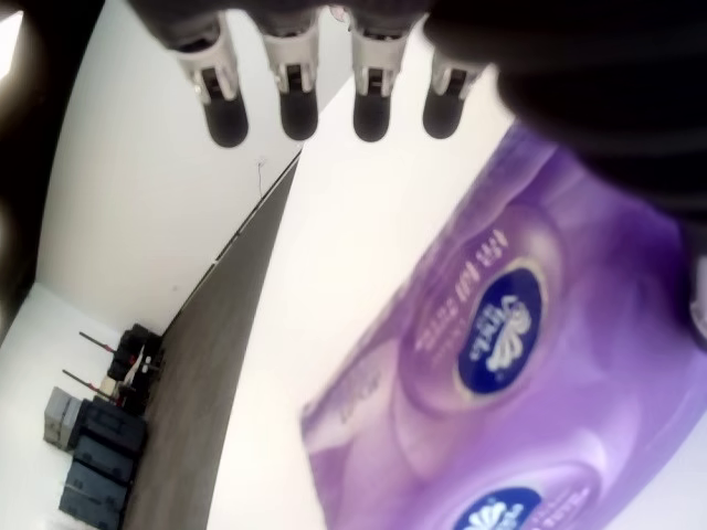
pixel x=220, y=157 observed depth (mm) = 3500
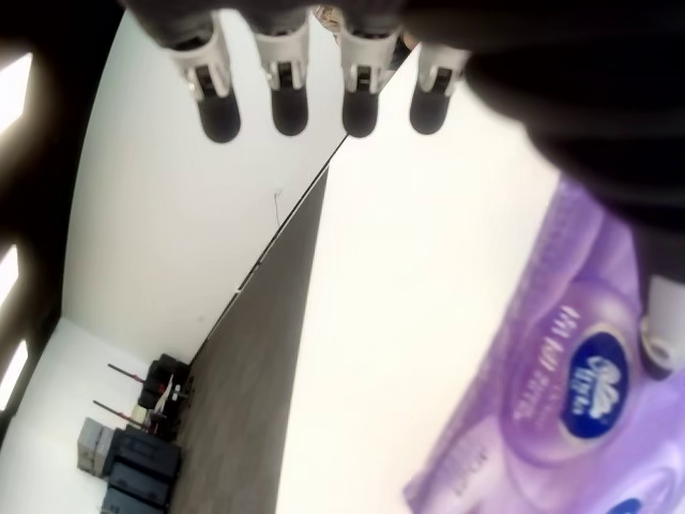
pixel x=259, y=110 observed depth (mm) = 3165
